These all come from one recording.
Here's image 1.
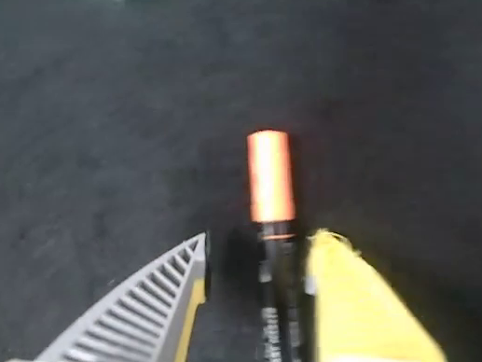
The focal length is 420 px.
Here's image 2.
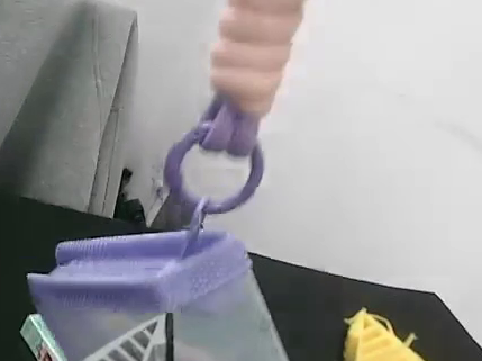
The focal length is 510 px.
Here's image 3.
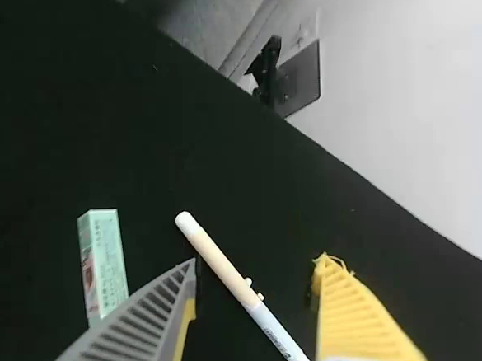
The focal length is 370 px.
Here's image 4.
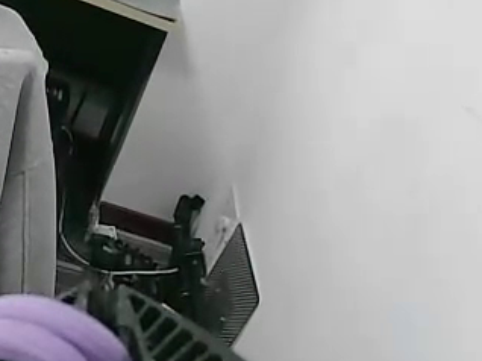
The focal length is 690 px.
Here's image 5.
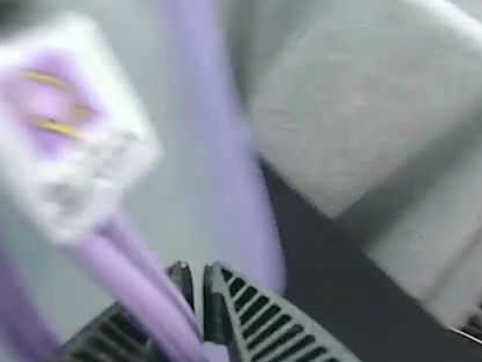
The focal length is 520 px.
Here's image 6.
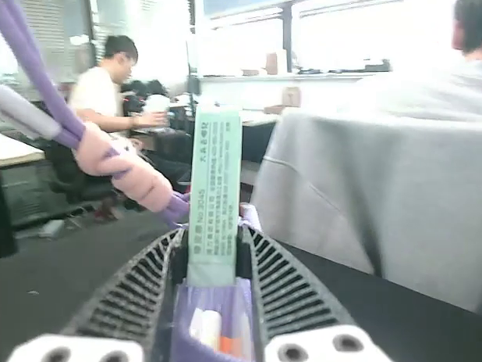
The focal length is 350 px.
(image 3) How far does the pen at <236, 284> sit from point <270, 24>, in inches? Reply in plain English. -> Straight line: 13.1 inches.
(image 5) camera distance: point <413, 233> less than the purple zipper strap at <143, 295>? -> no
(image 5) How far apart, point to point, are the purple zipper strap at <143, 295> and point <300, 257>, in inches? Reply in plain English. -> About 13.2 inches.
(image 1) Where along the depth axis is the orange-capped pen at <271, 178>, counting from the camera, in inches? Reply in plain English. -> The camera is 4.9 inches from the orange-capped pen at <271, 178>.
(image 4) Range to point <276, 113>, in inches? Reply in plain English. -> That's 63.0 inches.
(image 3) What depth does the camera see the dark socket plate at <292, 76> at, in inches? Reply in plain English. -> 47.1 inches or so.
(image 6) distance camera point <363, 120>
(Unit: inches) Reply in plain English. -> 19.3 inches, roughly.
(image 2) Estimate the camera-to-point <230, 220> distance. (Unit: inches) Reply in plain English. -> About 49.0 inches.
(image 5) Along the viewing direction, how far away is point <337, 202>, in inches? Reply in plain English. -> Roughly 19.8 inches from the viewpoint.
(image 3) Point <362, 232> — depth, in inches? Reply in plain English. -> Maybe 15.5 inches.
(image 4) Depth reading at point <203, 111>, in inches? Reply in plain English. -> Maybe 74.8 inches.
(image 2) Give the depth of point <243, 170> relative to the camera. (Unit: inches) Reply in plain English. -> Point <243, 170> sits about 50.1 inches away.
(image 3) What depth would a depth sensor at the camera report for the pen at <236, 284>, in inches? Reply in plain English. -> 9.9 inches, roughly.
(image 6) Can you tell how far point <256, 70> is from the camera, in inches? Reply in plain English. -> Estimated at 117.0 inches.
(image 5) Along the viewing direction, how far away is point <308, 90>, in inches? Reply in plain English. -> It's roughly 18.6 inches from the lens.
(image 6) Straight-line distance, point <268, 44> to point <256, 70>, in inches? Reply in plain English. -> It's about 8.8 inches.
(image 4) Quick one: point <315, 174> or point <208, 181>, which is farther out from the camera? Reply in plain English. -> Point <208, 181> lies farther out.
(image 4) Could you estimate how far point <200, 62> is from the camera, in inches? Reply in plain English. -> It's 73.2 inches away.
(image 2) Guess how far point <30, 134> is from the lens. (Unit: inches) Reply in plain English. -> Approximately 21.5 inches.
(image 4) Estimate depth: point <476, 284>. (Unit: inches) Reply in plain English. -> About 31.5 inches from the camera.
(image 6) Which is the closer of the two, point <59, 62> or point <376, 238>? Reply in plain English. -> Point <376, 238> is closer.
